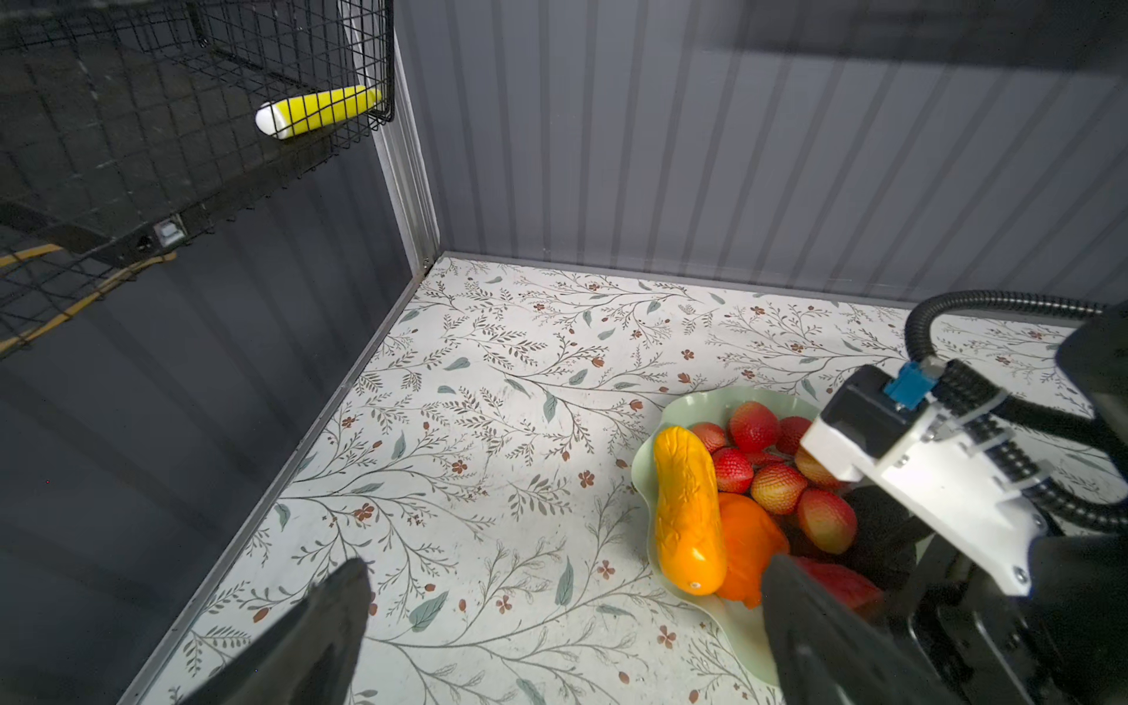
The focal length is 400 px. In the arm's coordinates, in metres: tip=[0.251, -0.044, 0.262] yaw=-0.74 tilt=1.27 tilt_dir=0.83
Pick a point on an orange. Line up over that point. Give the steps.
Orange: pixel (754, 537)
Going straight down, the gripper lands: below the picture
Gap right in the picture ≈ 0.140 m
Gap up in the picture ≈ 0.085 m
Picture right, in the arm's axes = (cos(yaw), sin(yaw)) = (cos(-0.74), sin(-0.74)) = (0.738, -0.674)
Picture up, in the arm's axes = (-sin(yaw), cos(yaw)) = (0.674, 0.738)
Move = gap right × picture right + gap up × picture up = 0.140 × (0.738, -0.674) + 0.085 × (0.674, 0.738) = (0.161, -0.032) m
Target = tip + move = (0.251, -0.044) + (0.161, -0.032) = (0.412, -0.076) m
Length of the move = √(0.161² + (-0.032)²) = 0.164 m
Lined up already (within 0.02 m)? 0.164 ≥ 0.02, so no
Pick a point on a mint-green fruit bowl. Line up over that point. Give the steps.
Mint-green fruit bowl: pixel (699, 407)
Going straight down, the gripper lands: below the picture
Gap right in the picture ≈ 0.136 m
Gap up in the picture ≈ 0.207 m
Picture right, in the arm's axes = (cos(yaw), sin(yaw)) = (cos(-0.74), sin(-0.74)) = (0.738, -0.674)
Picture up, in the arm's axes = (-sin(yaw), cos(yaw)) = (0.674, 0.738)
Move = gap right × picture right + gap up × picture up = 0.136 × (0.738, -0.674) + 0.207 × (0.674, 0.738) = (0.240, 0.061) m
Target = tip + move = (0.251, -0.044) + (0.240, 0.061) = (0.491, 0.017) m
Length of the move = √(0.240² + 0.061²) = 0.248 m
Lined up already (within 0.02 m)? 0.248 ≥ 0.02, so no
